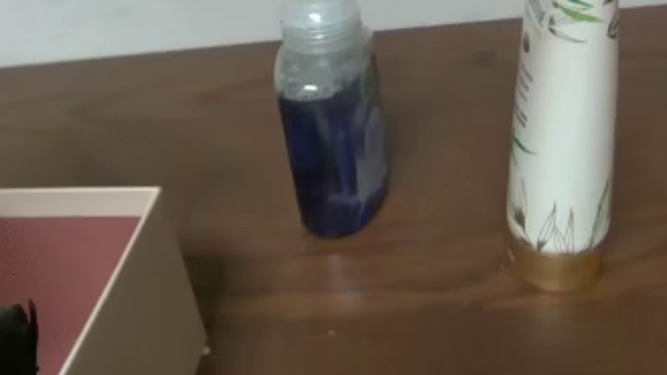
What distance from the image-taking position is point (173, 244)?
0.283 m

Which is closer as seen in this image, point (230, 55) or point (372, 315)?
point (372, 315)

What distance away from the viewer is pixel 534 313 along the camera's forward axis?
12.41 inches

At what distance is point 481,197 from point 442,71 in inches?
6.42

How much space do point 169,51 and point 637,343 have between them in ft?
1.524

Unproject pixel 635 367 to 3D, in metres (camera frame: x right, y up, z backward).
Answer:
(0.130, -0.077, -0.285)

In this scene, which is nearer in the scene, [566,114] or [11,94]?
[566,114]

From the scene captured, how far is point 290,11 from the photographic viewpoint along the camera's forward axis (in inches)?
12.73

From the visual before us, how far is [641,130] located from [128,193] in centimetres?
32.7

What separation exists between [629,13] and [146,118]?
1.399 ft

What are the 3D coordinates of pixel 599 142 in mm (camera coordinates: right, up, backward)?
(112, 19, -273)

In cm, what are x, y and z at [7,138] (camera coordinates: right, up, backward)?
(-25.4, 3.9, -51.8)

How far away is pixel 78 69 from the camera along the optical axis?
1.976 ft

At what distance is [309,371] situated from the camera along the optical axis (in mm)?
306

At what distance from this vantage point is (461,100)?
48.1 cm

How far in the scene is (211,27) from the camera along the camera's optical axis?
58.7 cm

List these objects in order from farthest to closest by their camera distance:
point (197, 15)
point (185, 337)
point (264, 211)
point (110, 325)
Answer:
point (197, 15)
point (264, 211)
point (185, 337)
point (110, 325)

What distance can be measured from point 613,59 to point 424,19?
1.118 feet

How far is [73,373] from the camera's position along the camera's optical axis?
0.693 feet

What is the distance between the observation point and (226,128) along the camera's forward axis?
1.604ft

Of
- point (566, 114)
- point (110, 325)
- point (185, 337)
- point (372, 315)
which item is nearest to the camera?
point (110, 325)

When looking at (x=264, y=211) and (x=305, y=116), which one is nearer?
(x=305, y=116)

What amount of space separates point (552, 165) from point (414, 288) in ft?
0.325
